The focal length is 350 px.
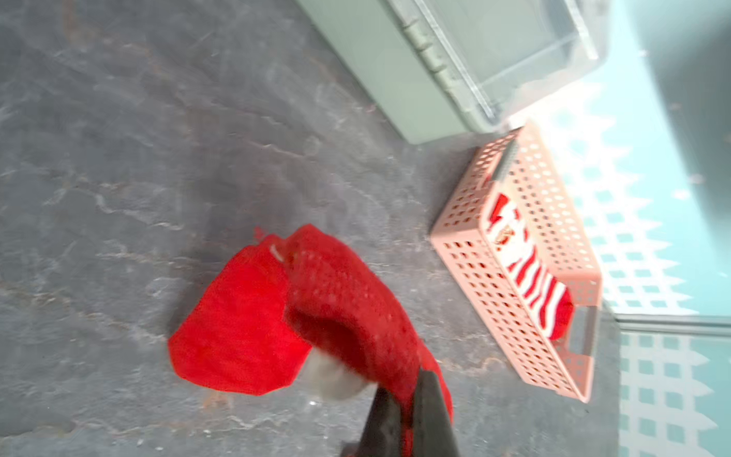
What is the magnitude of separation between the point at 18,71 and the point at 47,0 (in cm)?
4.6

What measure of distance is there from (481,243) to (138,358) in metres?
0.282

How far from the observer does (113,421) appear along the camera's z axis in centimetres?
21.8

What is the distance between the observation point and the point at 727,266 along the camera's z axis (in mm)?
582

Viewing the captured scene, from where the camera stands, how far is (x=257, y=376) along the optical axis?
244 millimetres

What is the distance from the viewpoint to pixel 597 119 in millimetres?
480

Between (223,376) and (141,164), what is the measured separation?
0.136m

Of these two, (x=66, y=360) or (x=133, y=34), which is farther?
(x=133, y=34)

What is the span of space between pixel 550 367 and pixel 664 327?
0.596 meters

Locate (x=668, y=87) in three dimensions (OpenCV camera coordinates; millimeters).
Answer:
(400, -174, 401)

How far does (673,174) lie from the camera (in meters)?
0.494

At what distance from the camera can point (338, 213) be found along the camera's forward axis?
0.327m

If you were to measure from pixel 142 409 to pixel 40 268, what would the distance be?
91 millimetres

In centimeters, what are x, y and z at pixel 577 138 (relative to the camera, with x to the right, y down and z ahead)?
(34.8, -13.7, 52.1)

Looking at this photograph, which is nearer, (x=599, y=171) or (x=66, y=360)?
(x=66, y=360)

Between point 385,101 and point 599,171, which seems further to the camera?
point 599,171

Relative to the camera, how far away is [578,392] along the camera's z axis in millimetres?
411

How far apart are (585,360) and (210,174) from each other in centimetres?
49.7

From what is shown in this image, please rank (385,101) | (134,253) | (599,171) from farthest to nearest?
(599,171) → (385,101) → (134,253)

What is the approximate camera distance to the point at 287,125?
11.97 inches

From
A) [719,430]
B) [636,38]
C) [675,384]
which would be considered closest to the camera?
[636,38]

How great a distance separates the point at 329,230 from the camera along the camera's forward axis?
0.319 m

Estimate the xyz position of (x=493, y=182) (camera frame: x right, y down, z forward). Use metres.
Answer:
(0.138, -0.046, 0.354)
